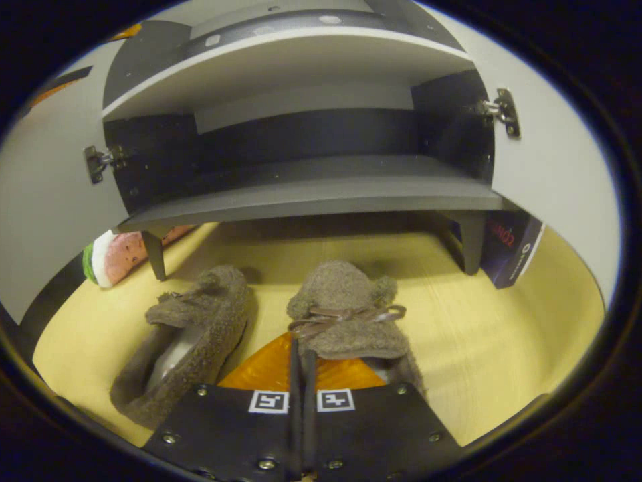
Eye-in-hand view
1. How far off is point (290, 239) from whoever took this picture (centimetres)? Leave out the unit.
34.2
2. Is point (279, 132) at less than 20 cm from the camera? Answer yes or no.
no
3. Need depth of point (161, 282) from the camera. Answer in centimetres. Leave out the unit.
26.3
